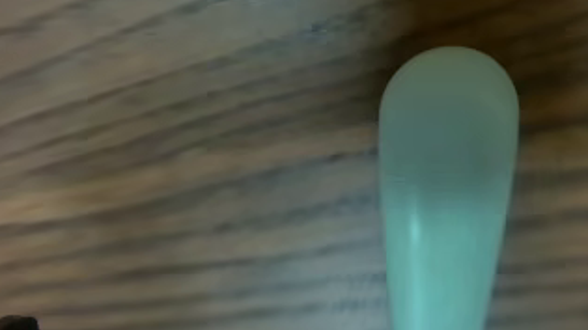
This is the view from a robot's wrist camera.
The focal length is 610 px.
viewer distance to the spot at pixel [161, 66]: 10.5 cm
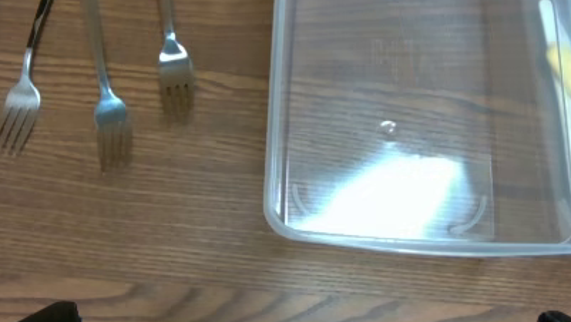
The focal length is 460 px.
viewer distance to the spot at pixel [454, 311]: 31.9 cm
